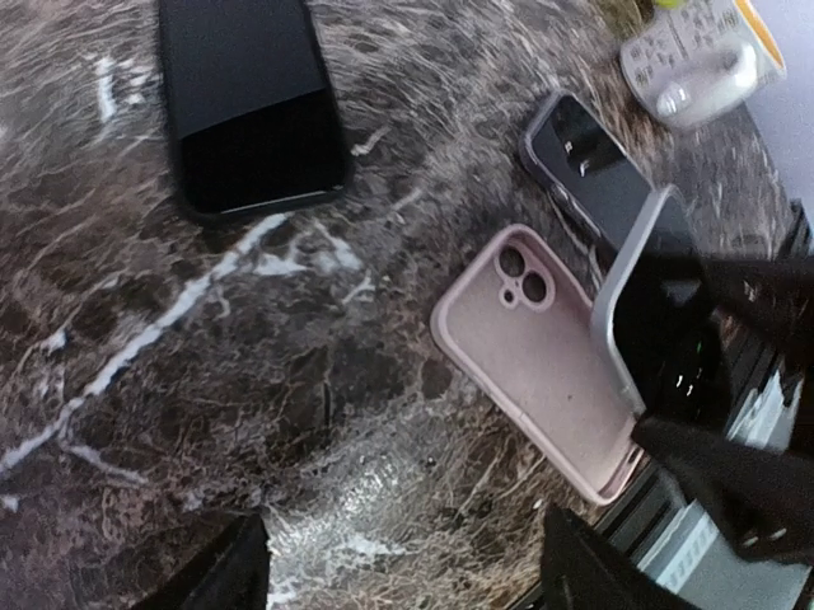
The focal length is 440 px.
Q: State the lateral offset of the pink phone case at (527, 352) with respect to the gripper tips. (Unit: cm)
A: Right: 6.1 cm.
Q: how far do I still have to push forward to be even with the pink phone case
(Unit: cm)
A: Around 11.9 cm.
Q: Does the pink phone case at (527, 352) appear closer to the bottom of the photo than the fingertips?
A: No.
